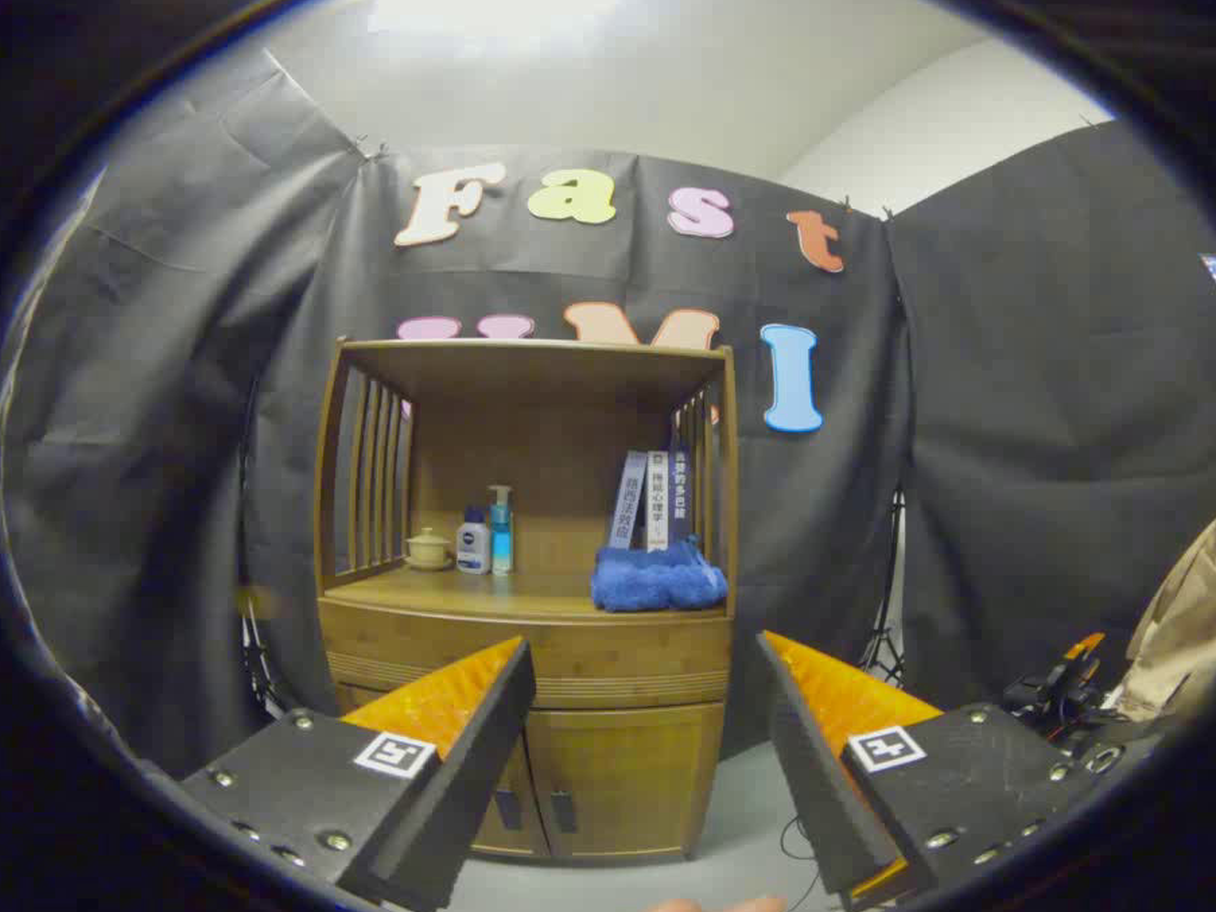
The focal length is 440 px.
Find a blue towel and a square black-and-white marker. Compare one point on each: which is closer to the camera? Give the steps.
Blue towel: pixel (645, 579), depth ≈ 56.1 cm
Square black-and-white marker: pixel (885, 755), depth ≈ 6.2 cm
Compare the depths: 6.2 < 56.1
Closer: square black-and-white marker
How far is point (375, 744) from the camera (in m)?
0.061
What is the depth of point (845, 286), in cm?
118.5
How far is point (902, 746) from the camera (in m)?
0.063
